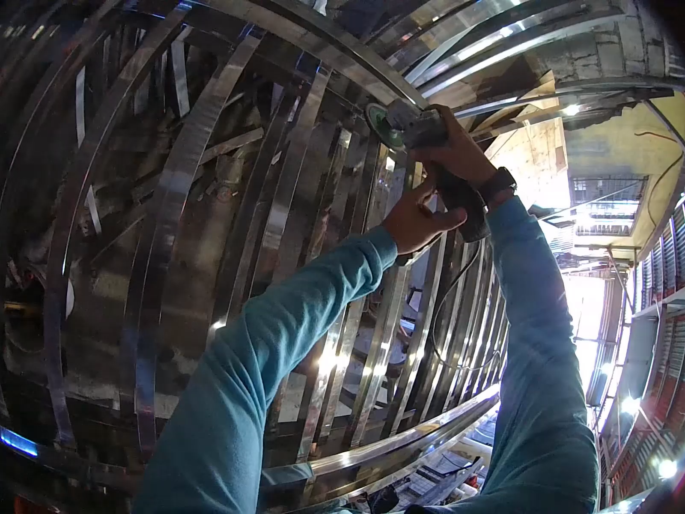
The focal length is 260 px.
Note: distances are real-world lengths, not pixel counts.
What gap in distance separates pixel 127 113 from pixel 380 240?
1151mm

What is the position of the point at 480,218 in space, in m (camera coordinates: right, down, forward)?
(0.218, -0.060, 0.371)

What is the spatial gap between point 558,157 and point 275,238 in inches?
108.36

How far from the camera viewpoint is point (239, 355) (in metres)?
0.215

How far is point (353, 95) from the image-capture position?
18.40 inches

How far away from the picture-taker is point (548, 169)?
6.175ft

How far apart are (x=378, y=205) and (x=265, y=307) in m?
0.329

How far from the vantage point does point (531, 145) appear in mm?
1593

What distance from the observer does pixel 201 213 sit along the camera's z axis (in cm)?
100.2

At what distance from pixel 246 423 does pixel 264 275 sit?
179mm

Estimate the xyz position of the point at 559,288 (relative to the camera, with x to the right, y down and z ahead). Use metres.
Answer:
(0.286, 0.040, 0.257)

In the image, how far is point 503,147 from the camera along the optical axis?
163.3 cm

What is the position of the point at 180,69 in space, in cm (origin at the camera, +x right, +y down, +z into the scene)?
(-60.7, -72.7, 67.5)

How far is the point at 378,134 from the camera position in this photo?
1.230ft

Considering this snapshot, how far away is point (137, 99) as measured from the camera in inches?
27.27

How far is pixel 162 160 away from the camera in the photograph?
33.81 inches
